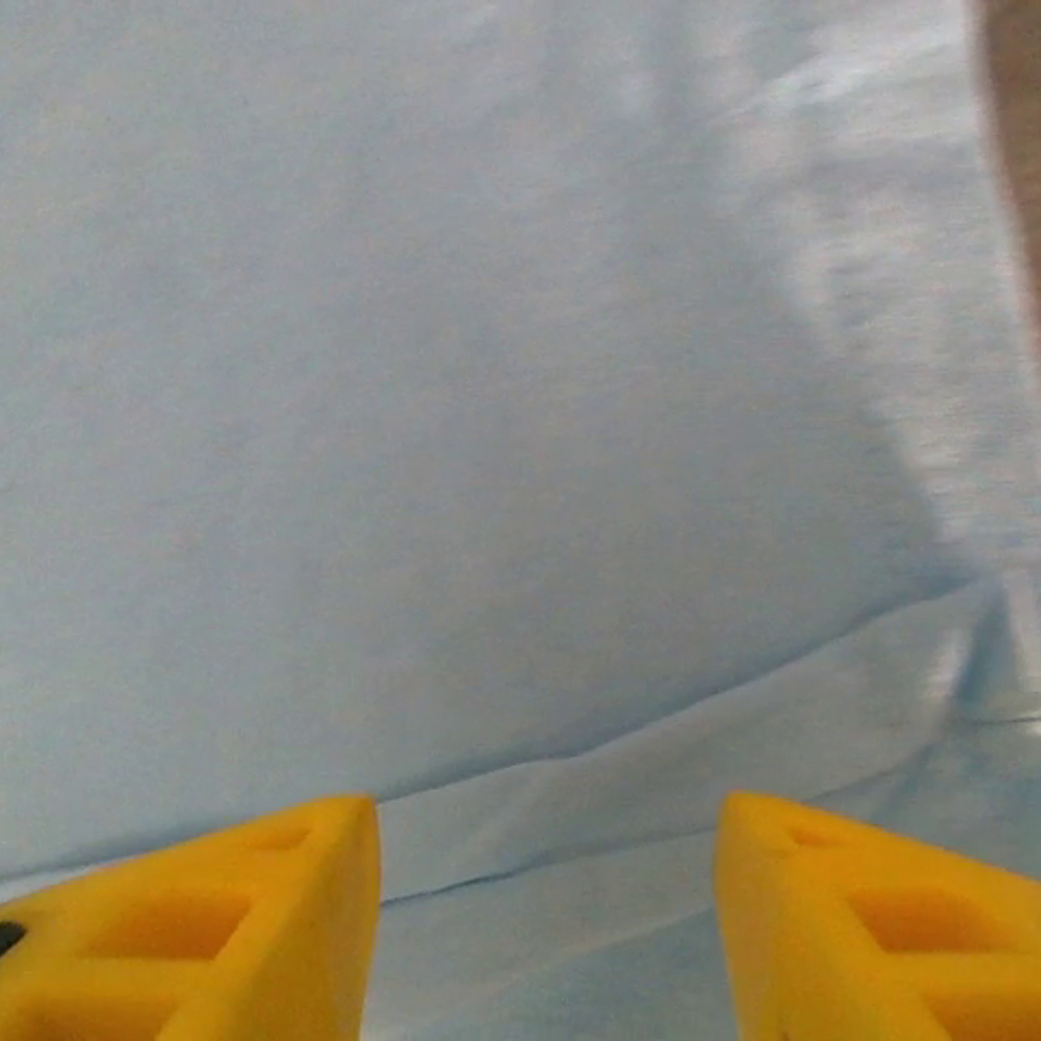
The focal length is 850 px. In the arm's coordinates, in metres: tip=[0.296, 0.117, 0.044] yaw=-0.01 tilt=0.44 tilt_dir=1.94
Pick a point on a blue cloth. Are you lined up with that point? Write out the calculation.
Blue cloth: pixel (499, 417)
Going straight down, the gripper lands at: (584, 746)
Offset right in the image ≈ -0.012 m
Offset up in the image ≈ 0.048 m
Image right, in the arm's axes = (cos(yaw), sin(yaw)) = (cos(-0.01), sin(-0.01)) = (1.000, -0.010)
Image up, in the arm's axes = (-sin(yaw), cos(yaw)) = (0.010, 1.000)
Move = offset right × image right + offset up × image up = -0.012 × (1.000, -0.010) + 0.048 × (0.010, 1.000) = (-0.012, 0.048) m
Goal = tip + move = (0.296, 0.117) + (-0.012, 0.048) = (0.284, 0.165) m
Distance to move = √((-0.012)² + 0.048²) = 0.049 m
Lined up (within 0.02 m)? 0.049 ≥ 0.02, so no
